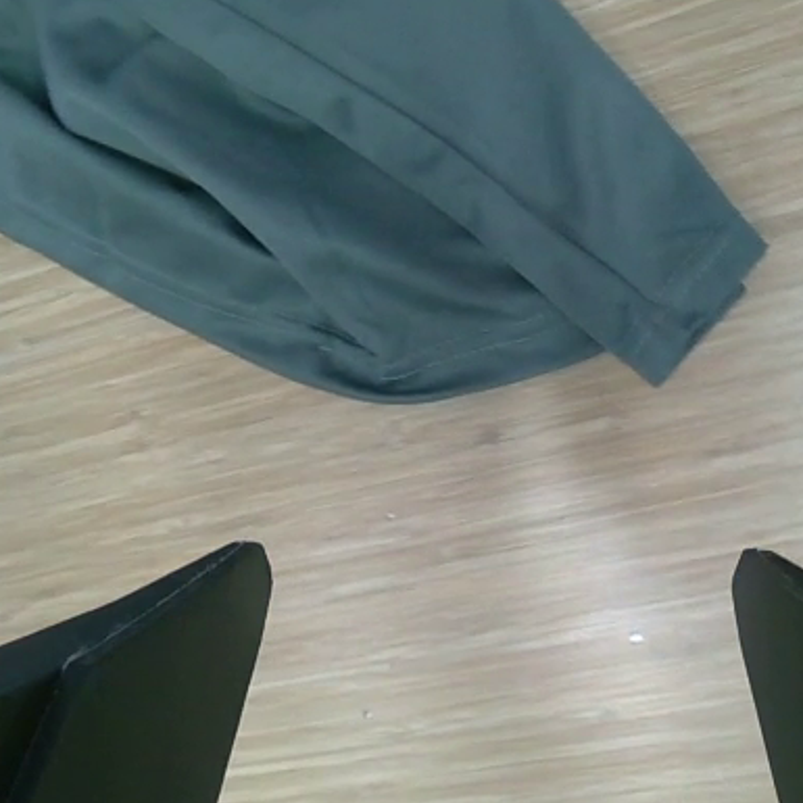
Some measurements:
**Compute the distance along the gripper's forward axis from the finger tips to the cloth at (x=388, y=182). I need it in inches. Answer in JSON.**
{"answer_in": 7.0}

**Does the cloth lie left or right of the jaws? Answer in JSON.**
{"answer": "left"}

